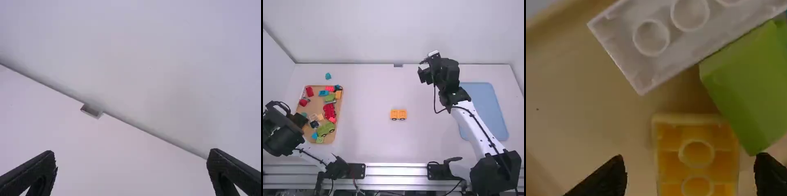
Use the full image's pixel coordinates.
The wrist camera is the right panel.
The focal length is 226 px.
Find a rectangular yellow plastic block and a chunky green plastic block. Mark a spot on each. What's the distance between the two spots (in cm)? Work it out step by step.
Rectangular yellow plastic block: pixel (697, 175), depth: about 9.0 cm
Chunky green plastic block: pixel (760, 91), depth: about 7.2 cm
Difference in the image plane: about 3.9 cm
Depth difference = 9.0 - 7.2 = 1.8 cm
Distance = sqrt(difference in the image plane^2 + depth difference^2) = sqrt(3.9^2 + 1.8^2) = 4.3 cm
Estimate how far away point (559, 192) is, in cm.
12.1
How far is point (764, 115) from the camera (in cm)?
7.3
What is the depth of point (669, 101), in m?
0.103
